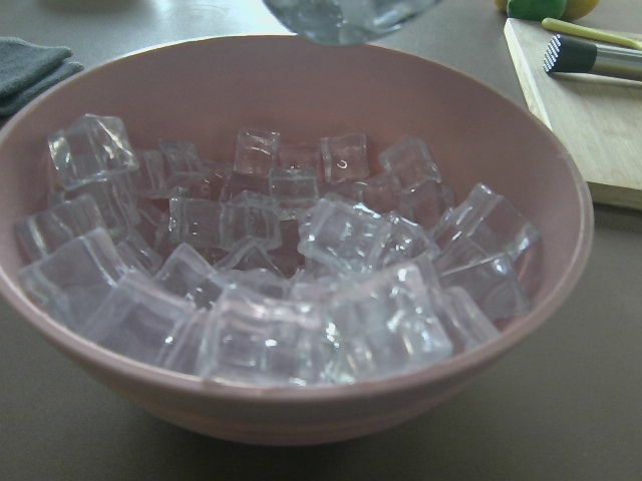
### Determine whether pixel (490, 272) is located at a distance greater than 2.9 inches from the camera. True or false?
true

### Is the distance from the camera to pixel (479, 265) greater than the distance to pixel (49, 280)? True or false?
true

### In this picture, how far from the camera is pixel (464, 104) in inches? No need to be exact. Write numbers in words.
eight inches

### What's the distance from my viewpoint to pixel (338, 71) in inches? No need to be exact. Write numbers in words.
nine inches

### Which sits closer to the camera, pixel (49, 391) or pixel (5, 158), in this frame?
pixel (5, 158)

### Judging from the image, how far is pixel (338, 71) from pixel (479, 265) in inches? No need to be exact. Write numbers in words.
five inches

